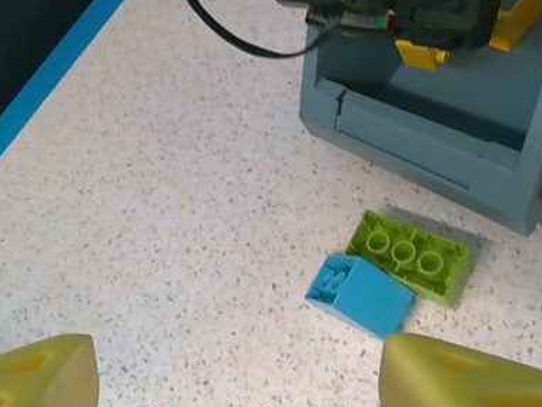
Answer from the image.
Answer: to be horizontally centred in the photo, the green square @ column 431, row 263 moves left.
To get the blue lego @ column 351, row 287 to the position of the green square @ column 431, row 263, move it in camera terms 5 cm to the right, 1 cm up and 1 cm forward.
